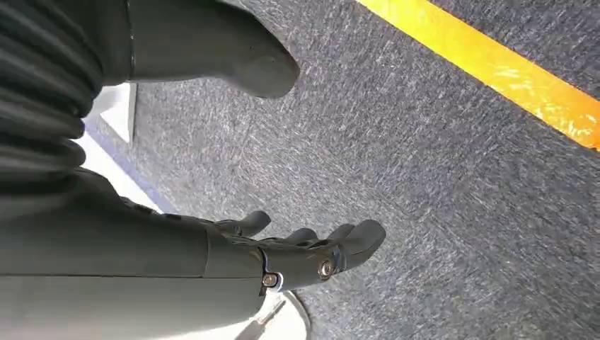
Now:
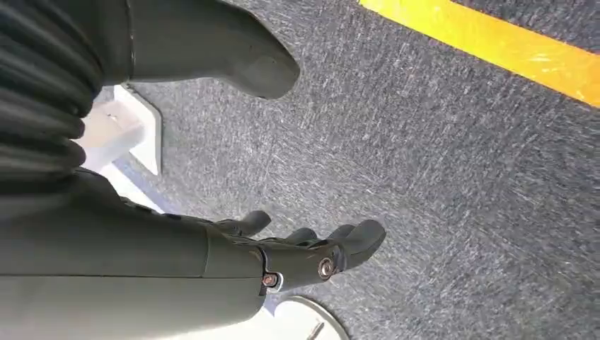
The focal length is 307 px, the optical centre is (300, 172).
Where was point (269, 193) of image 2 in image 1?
[243, 172]
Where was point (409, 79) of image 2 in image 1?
[389, 77]
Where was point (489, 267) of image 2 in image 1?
[442, 261]
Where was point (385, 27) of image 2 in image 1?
[372, 22]
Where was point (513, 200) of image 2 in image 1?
[470, 202]
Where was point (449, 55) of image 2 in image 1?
[429, 59]
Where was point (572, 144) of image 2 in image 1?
[527, 157]
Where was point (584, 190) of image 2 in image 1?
[531, 199]
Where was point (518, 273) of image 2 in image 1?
[465, 268]
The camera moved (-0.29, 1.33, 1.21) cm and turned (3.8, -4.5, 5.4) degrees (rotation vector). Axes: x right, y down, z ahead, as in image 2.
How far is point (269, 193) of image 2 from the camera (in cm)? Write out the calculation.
In image 1: (243, 172)
Lens distortion: small
Corrected for the turn = (243, 172) rotated by (-3.8, 4.5, -5.4) degrees = (269, 196)
Shift in y = 196 − 193 = 3 px, too small to triangulate
Depth ≈ 96.1 cm
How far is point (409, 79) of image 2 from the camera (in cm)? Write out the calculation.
In image 1: (389, 77)
Lens distortion: small
Corrected for the turn = (389, 77) rotated by (-3.8, 4.5, -5.4) degrees = (405, 88)
Shift in y = 88 − 79 = 9 px, too small to triangulate
Depth ≈ 58.0 cm
